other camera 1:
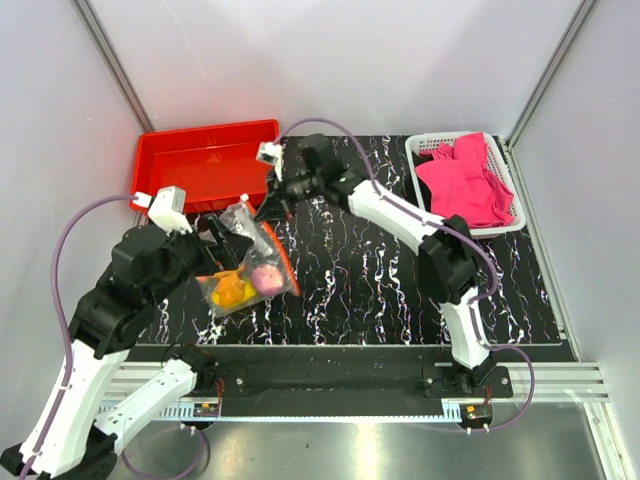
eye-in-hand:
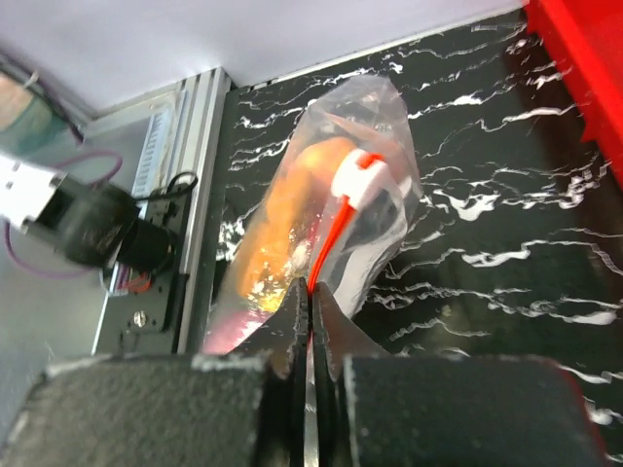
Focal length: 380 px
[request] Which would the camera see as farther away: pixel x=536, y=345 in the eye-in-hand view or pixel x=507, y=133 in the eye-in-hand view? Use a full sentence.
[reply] Of the two, pixel x=536, y=345 in the eye-in-hand view and pixel x=507, y=133 in the eye-in-hand view, the farther is pixel x=507, y=133 in the eye-in-hand view.
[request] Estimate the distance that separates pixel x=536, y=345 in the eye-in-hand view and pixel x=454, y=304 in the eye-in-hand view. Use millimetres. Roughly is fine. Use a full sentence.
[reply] Pixel x=536, y=345 in the eye-in-hand view and pixel x=454, y=304 in the eye-in-hand view are 69 mm apart.
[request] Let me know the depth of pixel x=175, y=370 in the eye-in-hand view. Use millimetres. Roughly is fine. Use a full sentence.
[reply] The distance between the lens and pixel x=175, y=370 in the eye-in-hand view is 33 mm.
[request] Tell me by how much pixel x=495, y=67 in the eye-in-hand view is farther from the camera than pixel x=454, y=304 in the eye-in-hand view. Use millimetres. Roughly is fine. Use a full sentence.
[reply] Pixel x=495, y=67 in the eye-in-hand view sits deeper in the scene than pixel x=454, y=304 in the eye-in-hand view, by 72 mm.
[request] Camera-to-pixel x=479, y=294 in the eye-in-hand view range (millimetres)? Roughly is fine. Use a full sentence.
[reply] The picture puts pixel x=479, y=294 in the eye-in-hand view at a depth of 325 mm.
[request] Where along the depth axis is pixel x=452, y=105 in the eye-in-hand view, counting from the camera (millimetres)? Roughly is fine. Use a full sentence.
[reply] The range from the camera to pixel x=452, y=105 in the eye-in-hand view is 405 mm.
